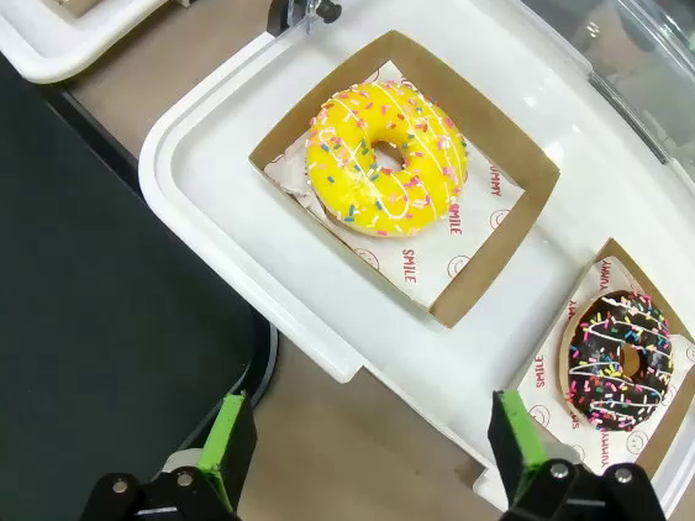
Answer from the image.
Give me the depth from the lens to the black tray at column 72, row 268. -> In camera coordinates, the black tray at column 72, row 268 has a depth of 237 mm.
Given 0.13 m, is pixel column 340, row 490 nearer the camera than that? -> no
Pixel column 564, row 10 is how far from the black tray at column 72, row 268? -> The distance from the black tray at column 72, row 268 to pixel column 564, row 10 is 390 mm.
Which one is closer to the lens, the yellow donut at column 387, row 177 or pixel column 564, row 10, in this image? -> Looking at the yellow donut at column 387, row 177 and pixel column 564, row 10, the camera sits closer to the yellow donut at column 387, row 177.
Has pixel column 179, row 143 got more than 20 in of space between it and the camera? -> no
